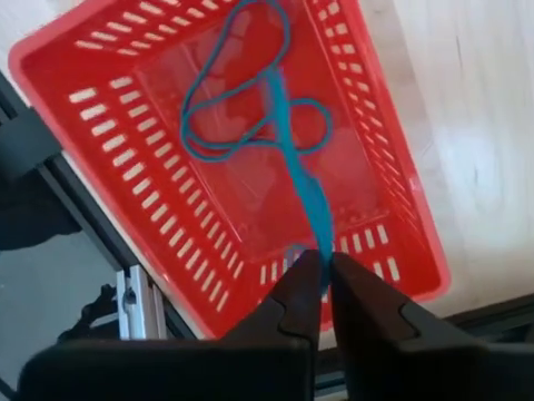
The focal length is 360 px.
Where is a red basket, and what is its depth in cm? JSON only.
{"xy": [137, 156], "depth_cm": 15.8}
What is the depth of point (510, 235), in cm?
19.7
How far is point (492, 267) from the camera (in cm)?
20.6
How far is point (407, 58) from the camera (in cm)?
16.3
